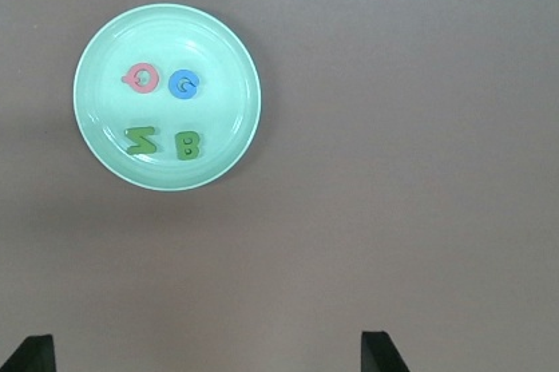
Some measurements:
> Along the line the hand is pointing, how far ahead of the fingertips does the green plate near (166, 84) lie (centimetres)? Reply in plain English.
About 41.4cm, forward only.
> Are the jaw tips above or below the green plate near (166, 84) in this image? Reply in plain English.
The jaw tips appear below the green plate near (166, 84) in the image.
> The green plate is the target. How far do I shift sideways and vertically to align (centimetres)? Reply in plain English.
6.8cm left and 8.7cm up in the tool frame.
